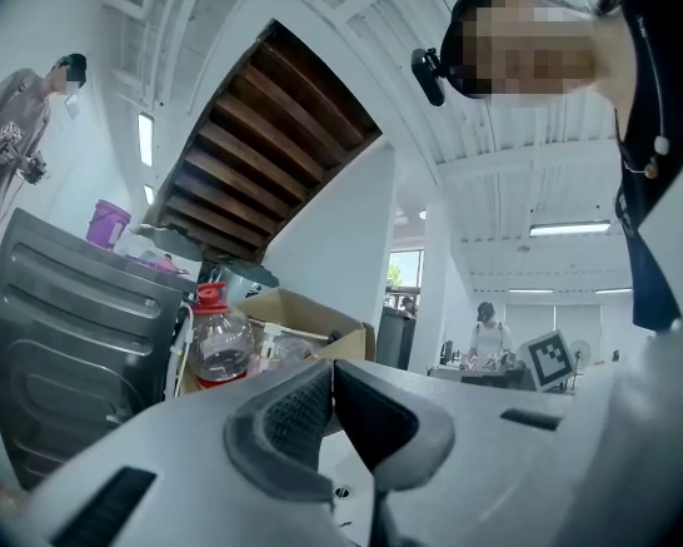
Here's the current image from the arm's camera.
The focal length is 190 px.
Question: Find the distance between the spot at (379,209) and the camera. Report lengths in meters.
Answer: Approximately 1.385 m.

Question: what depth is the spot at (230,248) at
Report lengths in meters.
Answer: 2.027 m, roughly.

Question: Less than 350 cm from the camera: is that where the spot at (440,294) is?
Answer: yep

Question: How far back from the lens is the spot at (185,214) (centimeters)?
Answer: Around 152.1 cm.

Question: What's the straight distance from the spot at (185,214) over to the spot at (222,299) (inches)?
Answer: Roughly 67.9 in in a straight line.

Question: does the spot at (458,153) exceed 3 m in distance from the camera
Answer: nope

